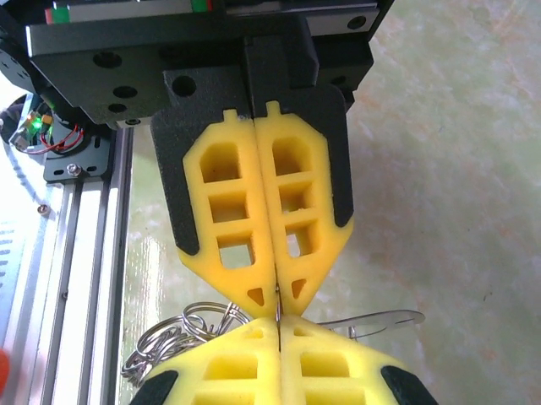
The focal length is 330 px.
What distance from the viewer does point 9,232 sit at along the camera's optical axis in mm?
332

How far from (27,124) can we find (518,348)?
55.2cm

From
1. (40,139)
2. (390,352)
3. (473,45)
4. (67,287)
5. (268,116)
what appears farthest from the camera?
(473,45)

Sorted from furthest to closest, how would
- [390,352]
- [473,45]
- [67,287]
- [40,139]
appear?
[473,45], [40,139], [67,287], [390,352]

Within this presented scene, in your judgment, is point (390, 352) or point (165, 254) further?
point (165, 254)

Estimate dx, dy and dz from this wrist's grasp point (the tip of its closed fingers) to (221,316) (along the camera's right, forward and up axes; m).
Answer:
(-0.048, 0.202, -0.066)

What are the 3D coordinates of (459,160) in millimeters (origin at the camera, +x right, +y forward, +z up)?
(208, 365, 47)

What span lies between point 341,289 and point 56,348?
25.9 centimetres

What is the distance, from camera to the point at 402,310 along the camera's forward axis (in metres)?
0.296

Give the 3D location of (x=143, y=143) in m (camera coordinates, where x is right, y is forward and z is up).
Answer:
(-0.149, 0.378, 0.069)

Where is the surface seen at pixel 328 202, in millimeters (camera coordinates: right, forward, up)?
(16, 94, 0)

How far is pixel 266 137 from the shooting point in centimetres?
8.8

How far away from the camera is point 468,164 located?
0.363m

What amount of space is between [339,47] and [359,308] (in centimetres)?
24.3

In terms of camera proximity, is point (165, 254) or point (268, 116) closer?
point (268, 116)

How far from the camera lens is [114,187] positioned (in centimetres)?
35.5

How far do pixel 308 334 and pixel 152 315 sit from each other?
25.6 cm

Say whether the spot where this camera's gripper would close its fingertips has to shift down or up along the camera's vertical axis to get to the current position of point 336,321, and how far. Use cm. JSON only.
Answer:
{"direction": "down", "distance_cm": 6.9}

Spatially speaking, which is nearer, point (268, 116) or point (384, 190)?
point (268, 116)

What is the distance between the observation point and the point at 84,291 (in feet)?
1.010

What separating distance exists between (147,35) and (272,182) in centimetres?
4.9

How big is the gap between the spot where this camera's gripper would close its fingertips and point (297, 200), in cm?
3.9

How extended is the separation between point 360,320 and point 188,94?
0.264 metres

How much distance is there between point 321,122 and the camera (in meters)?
0.091

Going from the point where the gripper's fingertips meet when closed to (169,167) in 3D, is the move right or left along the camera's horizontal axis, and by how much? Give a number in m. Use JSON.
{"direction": "left", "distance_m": 0.028}

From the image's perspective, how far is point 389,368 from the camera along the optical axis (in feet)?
0.206

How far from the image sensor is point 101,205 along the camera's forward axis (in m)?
0.346
